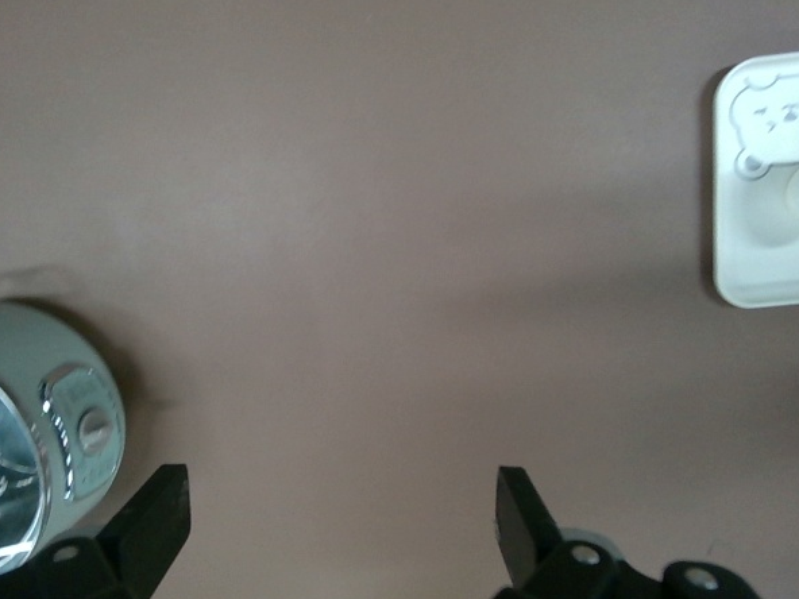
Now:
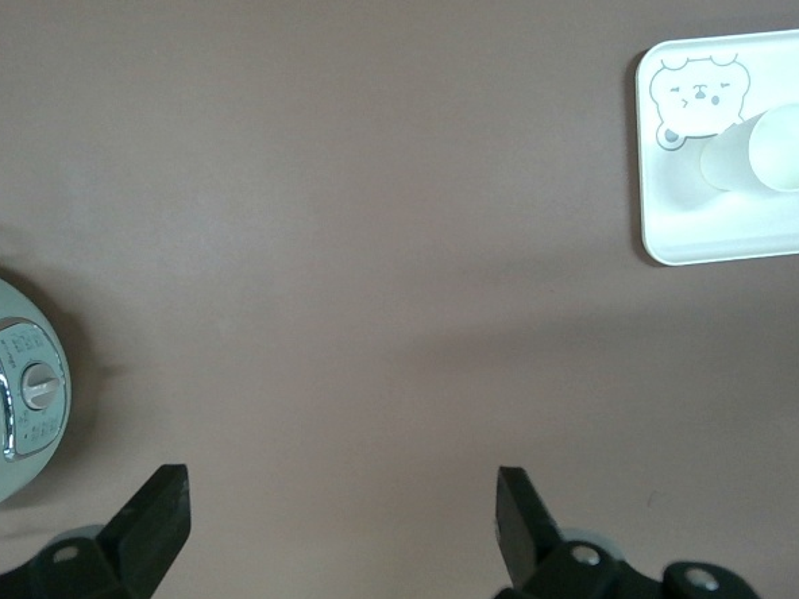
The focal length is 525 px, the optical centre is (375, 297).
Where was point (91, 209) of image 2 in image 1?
[137, 248]
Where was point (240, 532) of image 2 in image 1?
[288, 558]
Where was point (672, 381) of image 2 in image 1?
[740, 427]
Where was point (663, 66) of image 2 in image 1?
[747, 86]
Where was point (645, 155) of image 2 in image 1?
[721, 186]
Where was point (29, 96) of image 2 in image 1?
[75, 136]
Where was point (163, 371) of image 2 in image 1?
[211, 405]
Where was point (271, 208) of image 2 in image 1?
[315, 246]
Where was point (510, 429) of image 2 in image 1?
[561, 471]
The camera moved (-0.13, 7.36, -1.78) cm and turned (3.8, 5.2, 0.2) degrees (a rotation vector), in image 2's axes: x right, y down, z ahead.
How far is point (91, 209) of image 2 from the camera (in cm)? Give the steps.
Same point in image 1: (137, 248)
Lens distortion: small
Corrected for the turn = (137, 248) rotated by (-3.8, -5.2, -0.2) degrees = (78, 282)
Disparity in y = 282 - 209 = 73 px
Pixels from centre = 282 - 297 = -15 px
Depth = (focal length * move down - pixels from centre * move ahead) / disparity = (525 * 7.36 - (-15) * (-1.78)) / 73 = (3864 - 26.7) / 73 = 3837.3 / 73 = 52.6 cm
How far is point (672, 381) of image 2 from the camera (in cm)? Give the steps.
Same point in image 1: (740, 427)
Lens distortion: small
Corrected for the turn = (740, 427) rotated by (-3.8, -5.2, -0.2) degrees = (680, 455)
Disparity in y = 455 - 381 = 74 px
Pixels from centre = 455 - 297 = 158 px
Depth = (focal length * move down - pixels from centre * move ahead) / disparity = (525 * 7.36 - 158 * (-1.78)) / 74 = (3864 - (-281.24)) / 74 = 4145.24 / 74 = 56.0 cm
